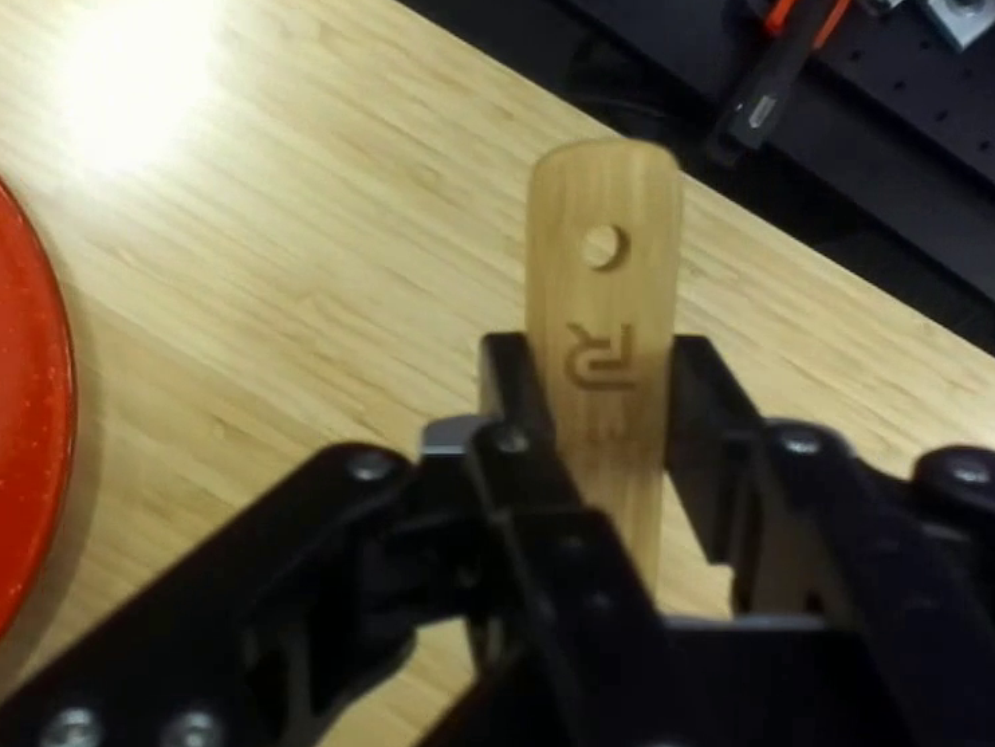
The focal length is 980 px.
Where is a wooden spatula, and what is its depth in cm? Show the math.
Location: (604, 185)
Edge pixels: (534, 359), (668, 365)
Apparent span = sqrt((668 - 534)^2 + (365 - 359)^2) = 134 px
Physical span: about 2.2 cm
Distance = focal length * physical span / apparent span = 980 * 2.2 / 134 = 16.1 cm
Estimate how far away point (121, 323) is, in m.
0.351
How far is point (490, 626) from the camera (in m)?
0.110
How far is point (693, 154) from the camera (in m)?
0.501
